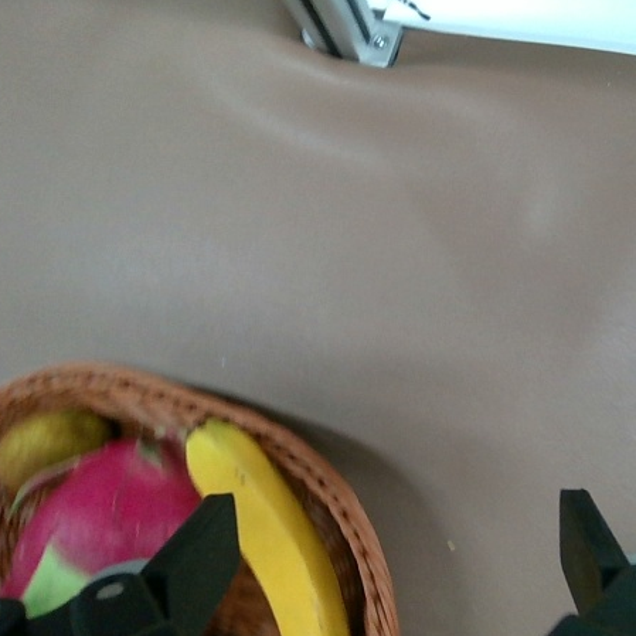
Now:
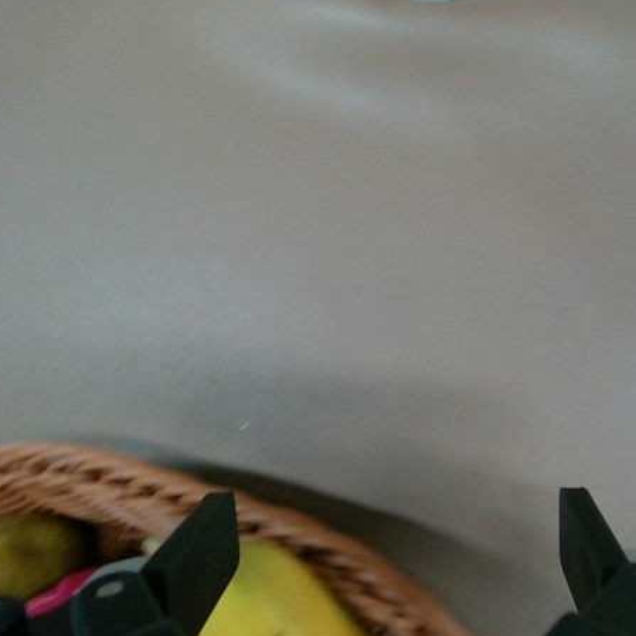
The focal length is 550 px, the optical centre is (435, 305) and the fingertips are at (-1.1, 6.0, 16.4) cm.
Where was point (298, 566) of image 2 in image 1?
[251, 440]
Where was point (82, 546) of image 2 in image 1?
[113, 434]
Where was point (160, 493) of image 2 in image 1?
[167, 398]
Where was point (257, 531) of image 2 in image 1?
[226, 420]
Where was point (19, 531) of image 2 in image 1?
[75, 419]
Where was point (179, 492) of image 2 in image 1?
[179, 397]
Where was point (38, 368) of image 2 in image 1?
[76, 314]
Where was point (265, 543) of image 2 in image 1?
[231, 427]
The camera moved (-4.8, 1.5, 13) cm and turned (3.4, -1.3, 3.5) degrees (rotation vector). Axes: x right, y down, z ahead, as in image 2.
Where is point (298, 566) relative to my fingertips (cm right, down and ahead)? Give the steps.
Same point in image 1: (251, 440)
Lens distortion: small
Corrected for the turn = (251, 440) rotated by (-3.4, 1.3, -3.5) degrees = (271, 485)
Disparity in y = 485 - 566 = -81 px
Pixels from centre = 485 - 305 = 180 px
Depth = (focal length * move down - pixels from centre * move ahead) / disparity = (550 * 1.5 - 180 * 13) / (-81) = (825 - 2340) / (-81) = -1515 / (-81) = 18.7 cm
Right of the camera = (x - centre x) * depth / focal length = (298 - 435) * 18.7 / 550 = -4.7 cm
Down from the camera = (y - centre y) * depth / focal length = (566 - 305) * 18.7 / 550 = 8.9 cm
From the fingertips = (right, down, depth) - fingertips = (-4.7, 8.9, 18.7) - (-1.1, 6.0, 16.4) = (-3.6, 2.9, 2.3) cm
Between the fingers? no
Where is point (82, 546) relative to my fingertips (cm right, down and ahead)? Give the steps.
Same point in image 1: (113, 434)
Lens distortion: small
Corrected for the turn = (113, 434) rotated by (-3.4, 1.3, -3.5) degrees = (134, 486)
Disparity in y = 486 - 546 = -60 px
Pixels from centre = 486 - 305 = 181 px
Depth = (focal length * move down - pixels from centre * move ahead) / disparity = (550 * 1.5 - 181 * 13) / (-60) = (825 - 2353) / (-60) = -1528 / (-60) = 25.5 cm
Right of the camera ~ -16.5 cm
Down from the camera ~ 11.3 cm
From the fingertips = (right, down, depth) - fingertips = (-16.5, 11.3, 25.5) - (-1.1, 6.0, 16.4) = (-15.4, 5.3, 9.1) cm
Between the fingers? no
